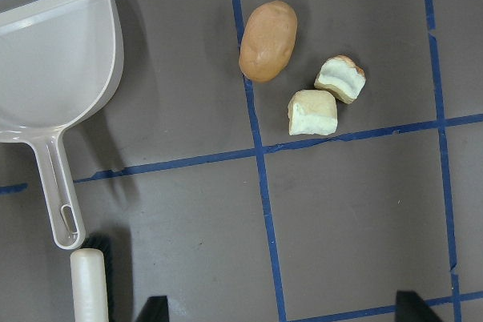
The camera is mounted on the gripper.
With the gripper as reference, the brush handle at (86,261) sits to the left.
Seen from the wrist camera, the dustpan handle at (67,225) is offset from the fingertips by 21 centimeters left.
Relative to the camera, the dustpan handle at (67,225) sits at a depth of 40 centimeters.
